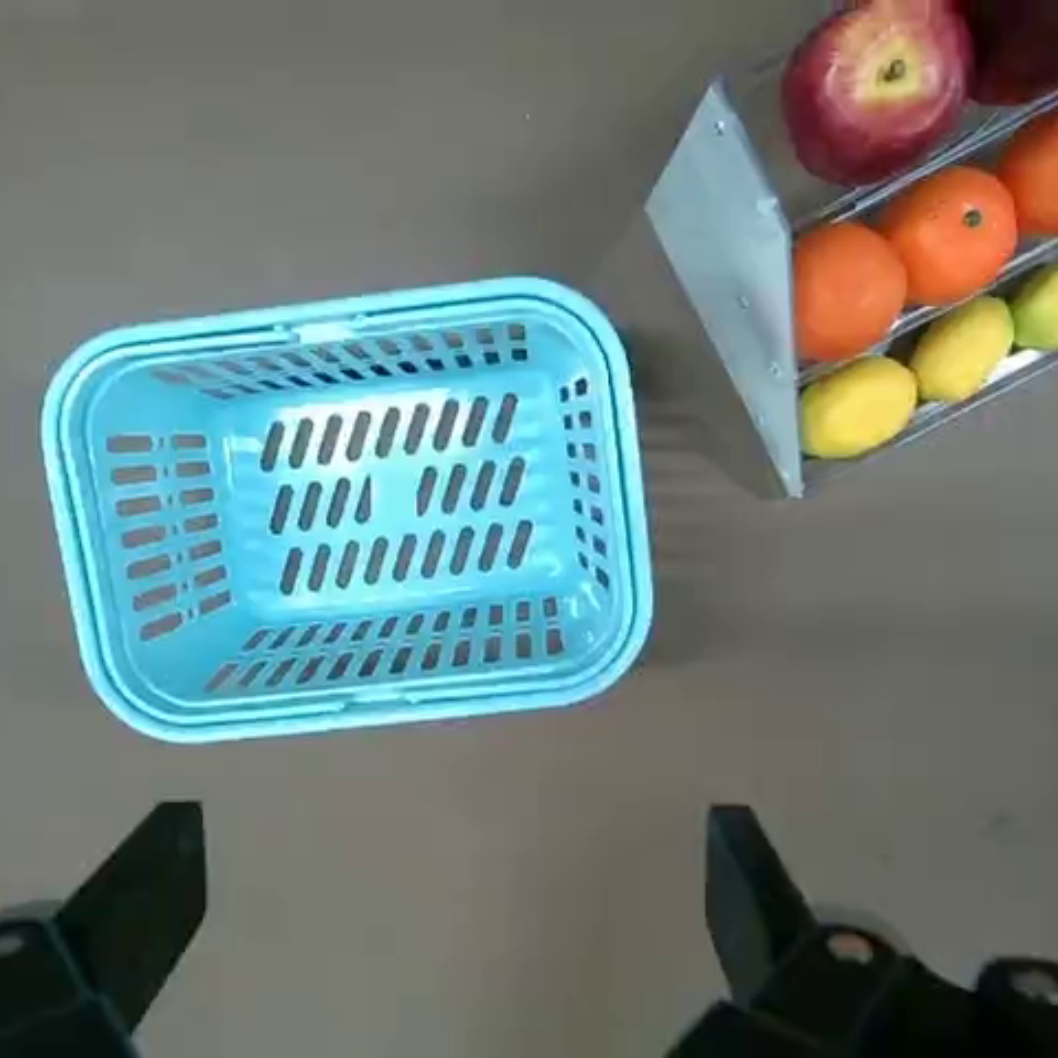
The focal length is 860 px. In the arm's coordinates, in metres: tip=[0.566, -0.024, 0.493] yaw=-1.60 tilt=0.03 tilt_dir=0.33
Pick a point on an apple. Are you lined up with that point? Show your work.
Apple: at (1034, 45)
Going straight down, the gripper lands at: (514, 547)
Offset right in the picture ≈ 0.232 m
Offset up in the picture ≈ 0.243 m
Picture right, in the arm's axes = (cos(yaw), sin(yaw)) = (cos(-1.60), sin(-1.60)) = (-0.029, -1.000)
Picture up, in the arm's axes = (-sin(yaw), cos(yaw)) = (1.000, -0.029)
Move = offset right × picture right + offset up × picture up = 0.232 × (-0.029, -1.000) + 0.243 × (1.000, -0.029) = (0.236, -0.239) m
Goal = tip + move = (0.566, -0.024) + (0.236, -0.239) = (0.802, -0.263) m
Distance to move = √(0.236² + (-0.239)²) = 0.336 m
Lined up (within 0.02 m)? 0.336 ≥ 0.02, so no
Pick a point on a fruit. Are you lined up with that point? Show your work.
Fruit: at (878, 78)
Going straight down, the gripper lands at: (514, 547)
Offset right in the picture ≈ 0.161 m
Offset up in the picture ≈ 0.226 m
Picture right, in the arm's axes = (cos(yaw), sin(yaw)) = (cos(-1.60), sin(-1.60)) = (-0.029, -1.000)
Picture up, in the arm's axes = (-sin(yaw), cos(yaw)) = (1.000, -0.029)
Move = offset right × picture right + offset up × picture up = 0.161 × (-0.029, -1.000) + 0.226 × (1.000, -0.029) = (0.221, -0.168) m
Goal = tip + move = (0.566, -0.024) + (0.221, -0.168) = (0.787, -0.192) m
Distance to move = √(0.221² + (-0.168)²) = 0.278 m
Lined up (within 0.02 m)? 0.278 ≥ 0.02, so no
